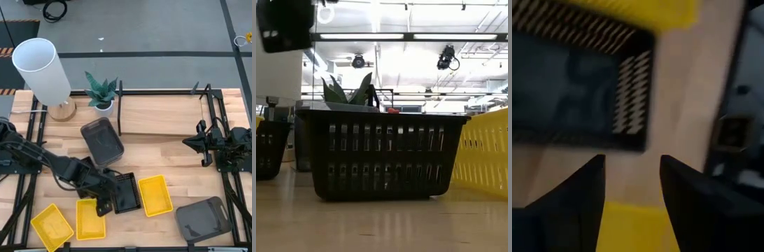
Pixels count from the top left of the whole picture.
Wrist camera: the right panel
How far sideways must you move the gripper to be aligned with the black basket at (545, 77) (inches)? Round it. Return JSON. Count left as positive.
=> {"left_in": 3}
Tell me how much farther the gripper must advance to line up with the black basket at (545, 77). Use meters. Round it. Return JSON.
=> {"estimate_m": 0.12}
